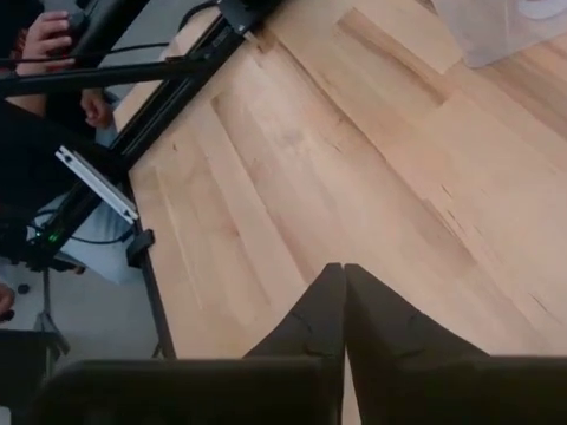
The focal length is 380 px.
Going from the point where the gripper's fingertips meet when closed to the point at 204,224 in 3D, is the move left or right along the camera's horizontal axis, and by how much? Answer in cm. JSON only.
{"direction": "left", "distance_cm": 11.8}

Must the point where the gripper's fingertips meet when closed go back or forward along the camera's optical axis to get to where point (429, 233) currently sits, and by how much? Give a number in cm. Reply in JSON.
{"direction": "forward", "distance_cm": 21.6}

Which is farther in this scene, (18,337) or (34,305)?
(34,305)

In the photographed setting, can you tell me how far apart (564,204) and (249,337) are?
31.1cm

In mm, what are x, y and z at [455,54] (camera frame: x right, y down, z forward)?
(167, -153, 360)

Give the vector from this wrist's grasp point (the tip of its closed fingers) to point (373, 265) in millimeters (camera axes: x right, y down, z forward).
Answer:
(66, 29, 237)

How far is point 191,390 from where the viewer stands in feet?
0.117

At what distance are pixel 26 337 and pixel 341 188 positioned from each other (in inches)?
93.90

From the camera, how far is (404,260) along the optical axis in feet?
1.083

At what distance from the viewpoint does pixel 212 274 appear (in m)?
0.469

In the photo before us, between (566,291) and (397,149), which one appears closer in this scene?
(566,291)

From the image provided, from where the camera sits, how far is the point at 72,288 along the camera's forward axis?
2396mm

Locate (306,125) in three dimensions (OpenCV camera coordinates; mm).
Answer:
(28, -102, 452)

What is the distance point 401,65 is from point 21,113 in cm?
50.3

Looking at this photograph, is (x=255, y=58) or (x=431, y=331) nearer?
(x=431, y=331)

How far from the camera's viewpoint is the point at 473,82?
13.44 inches

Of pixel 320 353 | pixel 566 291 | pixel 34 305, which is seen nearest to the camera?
pixel 320 353

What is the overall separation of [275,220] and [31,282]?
9.405 feet

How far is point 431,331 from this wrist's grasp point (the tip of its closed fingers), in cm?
4.4

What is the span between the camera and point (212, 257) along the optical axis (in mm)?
478

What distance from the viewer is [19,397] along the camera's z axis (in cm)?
198.6

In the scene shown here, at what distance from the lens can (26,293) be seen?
2676 millimetres

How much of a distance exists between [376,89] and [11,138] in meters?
0.503

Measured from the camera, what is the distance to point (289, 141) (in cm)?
46.0

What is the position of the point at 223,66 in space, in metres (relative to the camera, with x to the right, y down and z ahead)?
(-0.090, -0.225, 0.597)

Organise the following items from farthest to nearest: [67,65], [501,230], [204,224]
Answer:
[67,65], [204,224], [501,230]

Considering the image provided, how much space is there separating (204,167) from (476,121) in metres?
0.354
